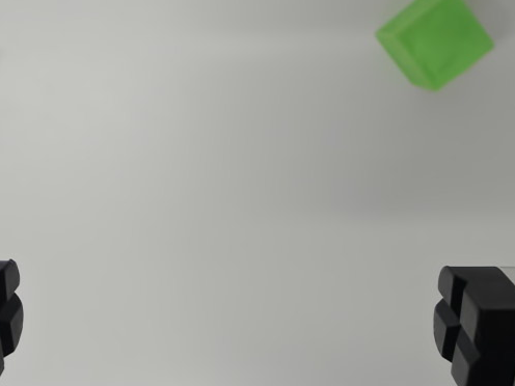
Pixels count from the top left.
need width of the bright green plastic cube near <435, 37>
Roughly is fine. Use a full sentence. The physical width of the bright green plastic cube near <435, 37> comes out to 7 cm.
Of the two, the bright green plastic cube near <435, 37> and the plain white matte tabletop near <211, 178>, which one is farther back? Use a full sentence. Ranking the bright green plastic cube near <435, 37> and the plain white matte tabletop near <211, 178> by depth, the farther comes out as the plain white matte tabletop.
